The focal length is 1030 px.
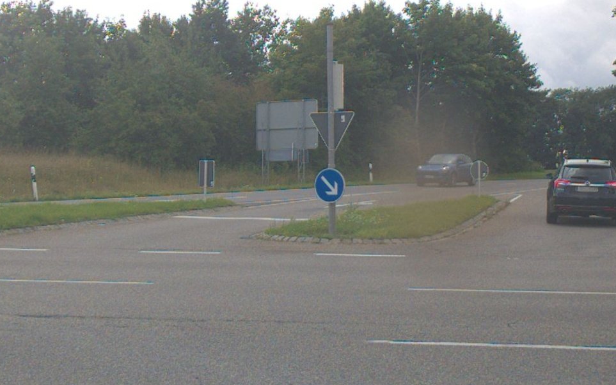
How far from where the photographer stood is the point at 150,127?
4752 centimetres

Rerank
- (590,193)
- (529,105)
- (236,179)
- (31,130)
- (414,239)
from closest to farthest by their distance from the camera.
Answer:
(414,239) < (590,193) < (236,179) < (31,130) < (529,105)

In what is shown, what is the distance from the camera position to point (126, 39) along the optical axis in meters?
64.1

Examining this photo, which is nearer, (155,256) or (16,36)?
(155,256)

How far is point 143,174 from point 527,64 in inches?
1553

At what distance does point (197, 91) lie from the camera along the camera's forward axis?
52.1 meters

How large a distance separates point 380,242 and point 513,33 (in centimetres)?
5943

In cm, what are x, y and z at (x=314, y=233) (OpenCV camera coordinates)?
(12, 72, 1910)

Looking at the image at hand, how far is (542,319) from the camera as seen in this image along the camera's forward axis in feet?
31.7

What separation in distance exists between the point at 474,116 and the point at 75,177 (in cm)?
3654

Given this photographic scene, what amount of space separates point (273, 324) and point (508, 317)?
2239mm

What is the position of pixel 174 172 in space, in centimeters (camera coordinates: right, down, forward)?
(-621, -91, 4786)

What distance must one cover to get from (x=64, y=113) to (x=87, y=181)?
14.0m

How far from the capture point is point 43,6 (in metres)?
65.0

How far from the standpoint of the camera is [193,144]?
165ft

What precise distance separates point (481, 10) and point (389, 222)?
56601mm

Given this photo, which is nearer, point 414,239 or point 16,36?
point 414,239

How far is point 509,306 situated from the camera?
10.4 meters

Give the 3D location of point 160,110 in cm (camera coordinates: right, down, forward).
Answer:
(-699, -371, 4866)

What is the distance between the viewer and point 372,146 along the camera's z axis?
62211 millimetres

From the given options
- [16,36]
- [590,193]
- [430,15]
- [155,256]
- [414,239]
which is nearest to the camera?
[155,256]

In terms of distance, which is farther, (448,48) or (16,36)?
(448,48)

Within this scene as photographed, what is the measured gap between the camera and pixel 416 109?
7046 centimetres
